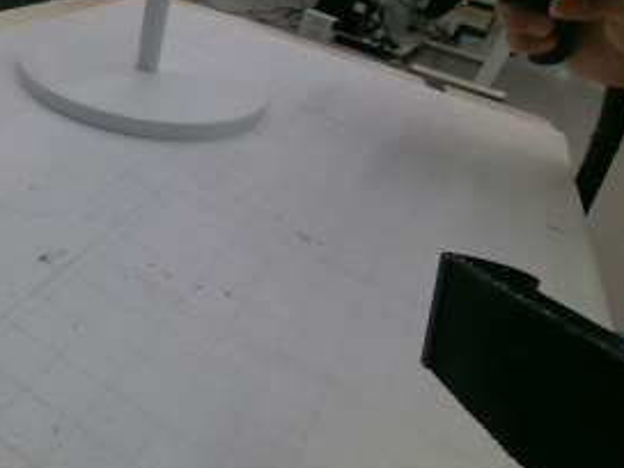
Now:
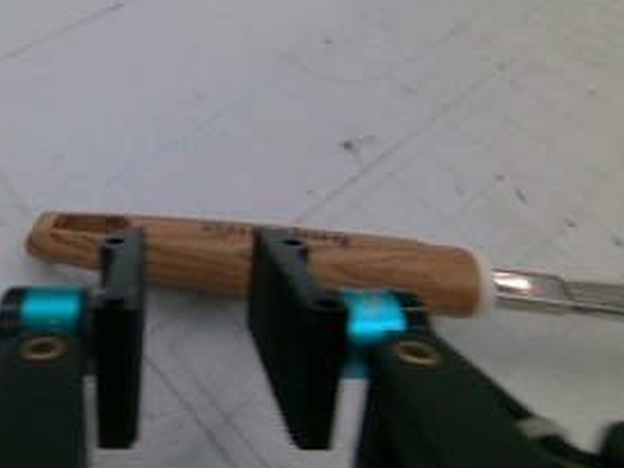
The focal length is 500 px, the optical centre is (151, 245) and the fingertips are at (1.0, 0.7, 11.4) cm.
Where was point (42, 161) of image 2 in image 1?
out of view
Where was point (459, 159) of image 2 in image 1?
[125, 256]
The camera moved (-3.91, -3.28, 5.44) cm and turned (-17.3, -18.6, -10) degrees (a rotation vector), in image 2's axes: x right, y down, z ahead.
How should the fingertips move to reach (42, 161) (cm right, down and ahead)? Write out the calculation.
In image 1: out of view, so can't triangulate
Depth: about 17.3 cm
Right of the camera = (x - centre x) * depth / focal length = (42 - 151) * 17.3 / 500 = -3.8 cm
Down from the camera = (y - centre y) * depth / focal length = (161 - 245) * 17.3 / 500 = -2.9 cm
From the fingertips = (right, down, depth) - fingertips = (-3.8, -2.9, 17.3) - (1.0, 0.7, 11.4) = (-4.8, -3.6, 5.9) cm
Would closing now pinch that exact spot? no
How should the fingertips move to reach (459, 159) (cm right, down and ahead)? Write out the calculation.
In image 1: (125, 256)
Lens distortion: small
Corrected for the turn = (125, 256) rotated by (17.3, 18.6, 10) degrees = (306, 108)
Disparity in x = 306 - 459 = -153 px
Pixels from centre = 306 - 151 = 155 px
Depth = (focal length * move right - pixels from centre * move ahead) / disparity = (500 * (-3.91) - 155 * 5.44) / (-153) = (-1955 - 843.2) / (-153) = -2798.2 / (-153) = 18.3 cm
Right of the camera = (x - centre x) * depth / focal length = (459 - 151) * 18.3 / 500 = 11.3 cm
Down from the camera = (y - centre y) * depth / focal length = (159 - 245) * 18.3 / 500 = -3.1 cm
From the fingertips = (right, down, depth) - fingertips = (11.3, -3.1, 18.3) - (1.0, 0.7, 11.4) = (10.3, -3.8, 6.9) cm
Would closing now pinch that exact spot? no
